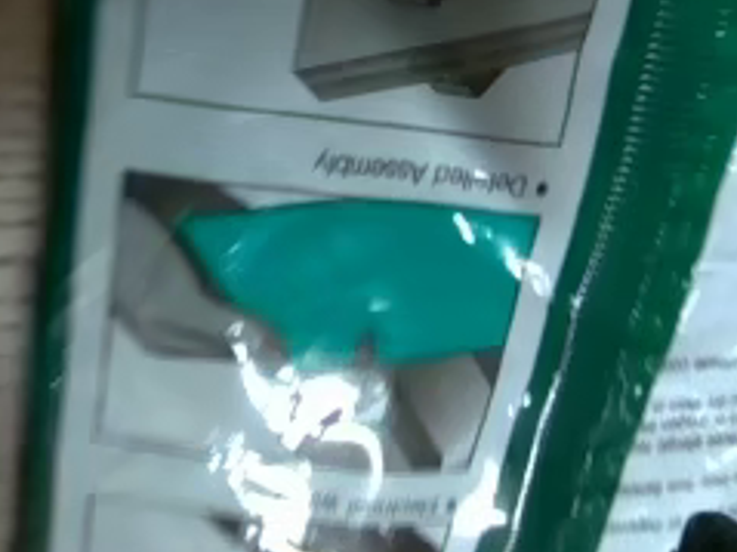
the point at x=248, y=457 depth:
13.5 centimeters
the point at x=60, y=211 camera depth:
12.1 centimeters
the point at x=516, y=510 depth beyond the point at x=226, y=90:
3.7 centimeters
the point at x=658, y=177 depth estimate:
13.1 centimeters
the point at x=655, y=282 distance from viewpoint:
13.8 centimeters
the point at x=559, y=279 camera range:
13.3 centimeters
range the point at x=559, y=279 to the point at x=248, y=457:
4.7 centimeters
